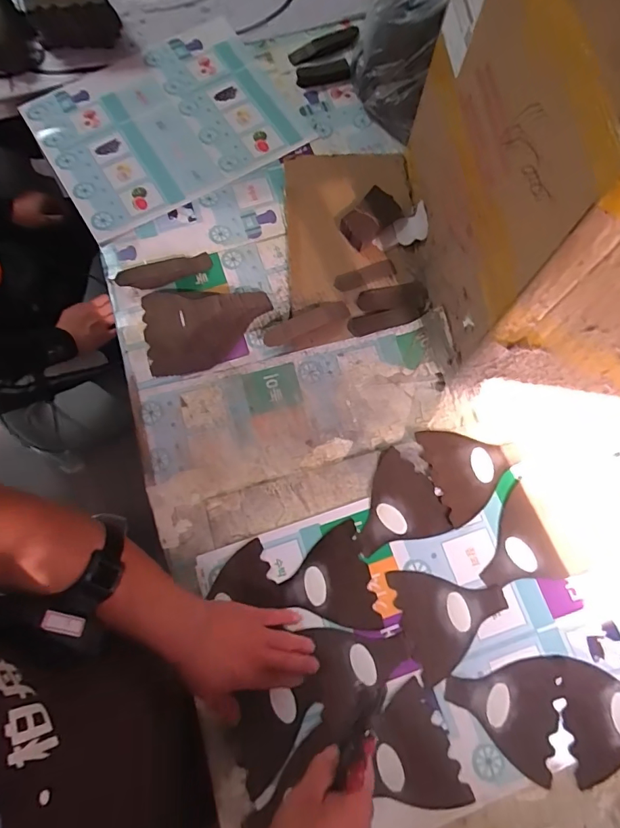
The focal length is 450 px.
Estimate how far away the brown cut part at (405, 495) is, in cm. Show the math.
Endpoints: (392, 446), (392, 541)
Actual span ≈ 13.4 cm
Span in pixels = 541 − 446 = 95 px
Depth = focal length × actual span / span in pixels = 450 × 13.4 / 95 = 63.5 cm
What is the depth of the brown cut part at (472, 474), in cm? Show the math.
Endpoints: (423, 458), (517, 458)
Actual span ≈ 13.6 cm
Span in pixels = 517 − 423 = 94 px
Depth = focal length × actual span / span in pixels = 450 × 13.6 / 94 = 65.1 cm
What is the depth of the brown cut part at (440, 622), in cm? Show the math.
Endpoints: (396, 605), (508, 605)
Actual span ≈ 14.7 cm
Span in pixels = 508 − 396 = 112 px
Depth = focal length × actual span / span in pixels = 450 × 14.7 / 112 = 59.1 cm
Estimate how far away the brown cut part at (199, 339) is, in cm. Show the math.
Endpoints: (142, 319), (272, 309)
Actual span ≈ 20.9 cm
Span in pixels = √((272 − 142)² + (319 − 309)²) = 130 px
Depth = focal length × actual span / span in pixels = 450 × 20.9 / 130 = 72.3 cm
